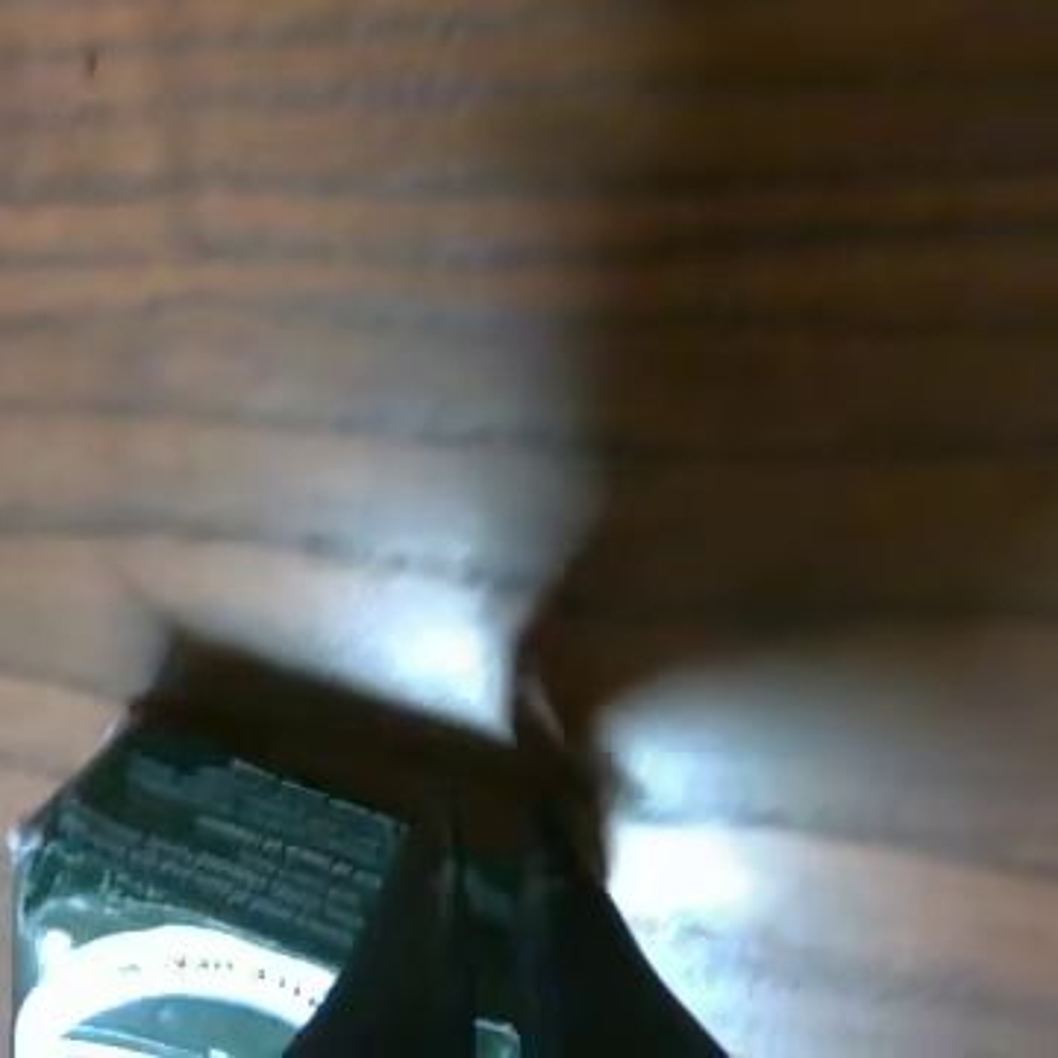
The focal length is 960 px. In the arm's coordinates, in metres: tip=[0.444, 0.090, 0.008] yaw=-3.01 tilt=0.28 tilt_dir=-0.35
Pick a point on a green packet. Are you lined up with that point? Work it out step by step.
Green packet: pixel (198, 868)
Where the gripper would land: (498, 782)
Gap right in the image ≈ -0.029 m
Gap up in the image ≈ -0.003 m
Image right, in the arm's axes = (cos(yaw), sin(yaw)) = (cos(-3.01), sin(-3.01)) = (-0.991, -0.131)
Image up, in the arm's axes = (-sin(yaw), cos(yaw)) = (0.131, -0.991)
Move = gap right × image right + gap up × image up = -0.029 × (-0.991, -0.131) + (-0.003) × (0.131, -0.991) = (0.028, 0.007) m
Target = tip + move = (0.444, 0.090) + (0.028, 0.007) = (0.472, 0.097) m
Distance to move = √(0.028² + 0.007²) = 0.029 m
Lined up (within 0.02 m)? 0.029 ≥ 0.02, so no
